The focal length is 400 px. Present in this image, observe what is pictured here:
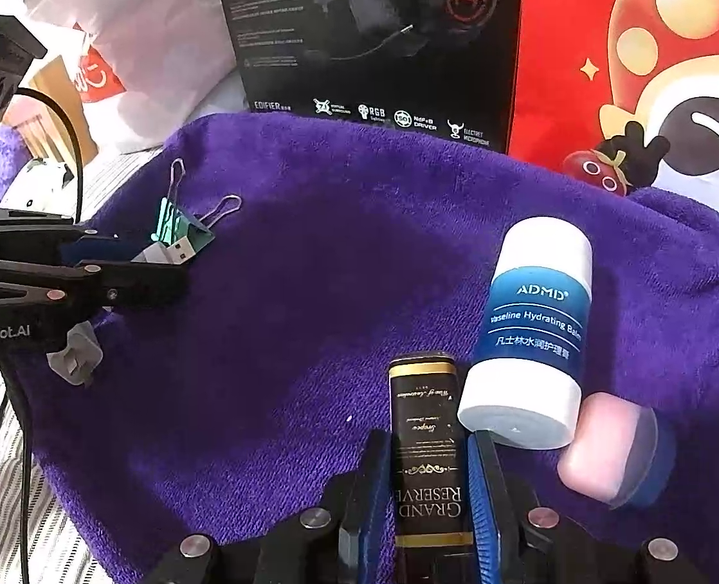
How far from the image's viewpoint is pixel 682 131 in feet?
0.359

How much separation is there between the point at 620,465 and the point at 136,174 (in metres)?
0.286

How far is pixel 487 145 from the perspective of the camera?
0.674 ft

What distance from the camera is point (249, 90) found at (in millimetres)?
278

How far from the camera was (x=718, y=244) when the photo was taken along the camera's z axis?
10.7 centimetres

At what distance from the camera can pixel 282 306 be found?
6.65 inches

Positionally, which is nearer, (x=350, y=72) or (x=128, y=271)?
(x=128, y=271)

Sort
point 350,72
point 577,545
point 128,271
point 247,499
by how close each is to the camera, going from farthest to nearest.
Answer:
point 350,72 > point 128,271 > point 247,499 > point 577,545

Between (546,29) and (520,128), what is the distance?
0.180 feet

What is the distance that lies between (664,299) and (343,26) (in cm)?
22.1

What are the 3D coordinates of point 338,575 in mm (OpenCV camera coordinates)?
(-6, 52, 59)

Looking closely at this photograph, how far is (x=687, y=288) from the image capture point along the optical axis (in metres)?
0.119

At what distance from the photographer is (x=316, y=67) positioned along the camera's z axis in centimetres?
22.9

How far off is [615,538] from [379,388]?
0.320 feet

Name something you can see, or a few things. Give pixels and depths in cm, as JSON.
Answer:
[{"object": "balm stick", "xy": [528, 333], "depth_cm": 10.2}, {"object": "towel", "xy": [293, 355], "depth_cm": 15.3}, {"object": "pink cap", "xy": [611, 452], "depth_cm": 9.0}, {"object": "box", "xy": [429, 471], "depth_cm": 10.7}, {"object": "glossy red bag", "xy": [711, 98], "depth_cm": 9.2}]

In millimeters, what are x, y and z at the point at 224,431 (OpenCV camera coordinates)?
(-54, 51, 138)

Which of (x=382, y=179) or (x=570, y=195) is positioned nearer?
(x=570, y=195)

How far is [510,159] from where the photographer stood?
155mm
